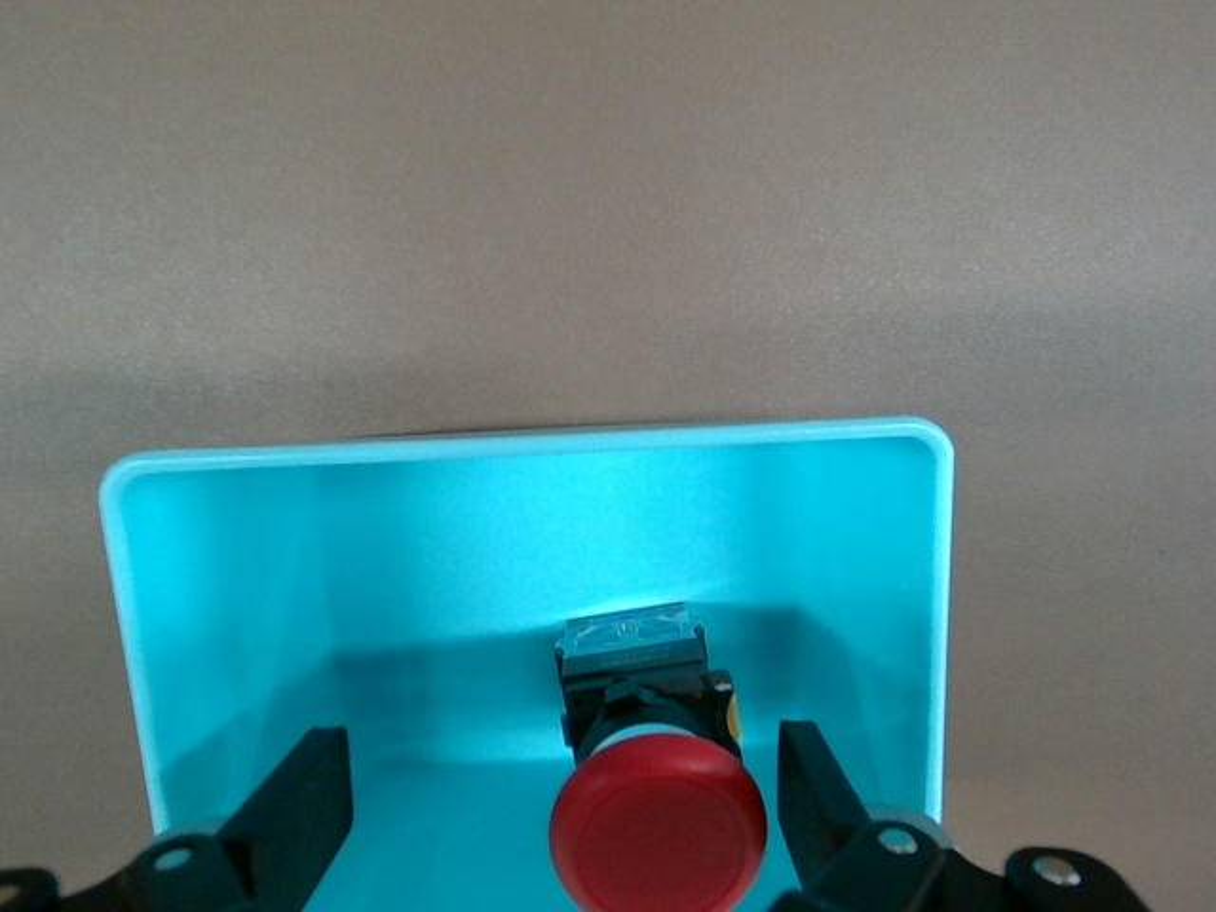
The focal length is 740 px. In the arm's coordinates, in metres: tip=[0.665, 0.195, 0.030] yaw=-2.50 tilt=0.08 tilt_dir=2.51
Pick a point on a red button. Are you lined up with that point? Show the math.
Red button: pixel (656, 827)
Where the gripper would land: (567, 742)
Error right in the picture ≈ 0.017 m
Error up in the picture ≈ 0.008 m (measured parallel to the ground, though from here the point appears below the landing spot)
Picture right, in the arm's axes = (cos(yaw), sin(yaw)) = (cos(-2.50), sin(-2.50)) = (-0.801, -0.598)
Picture up, in the arm's axes = (-sin(yaw), cos(yaw)) = (0.598, -0.801)
Move = error right · picture right + error up · picture up = 0.017 · (-0.801, -0.598) + 0.008 · (0.598, -0.801) = (-0.009, -0.017) m
Target = tip + move = (0.665, 0.195) + (-0.009, -0.017) = (0.656, 0.178) m
Length of the move = √((-0.009)² + (-0.017)²) = 0.019 m
Lined up (within 0.02 m)? 0.019 < 0.02, so yes
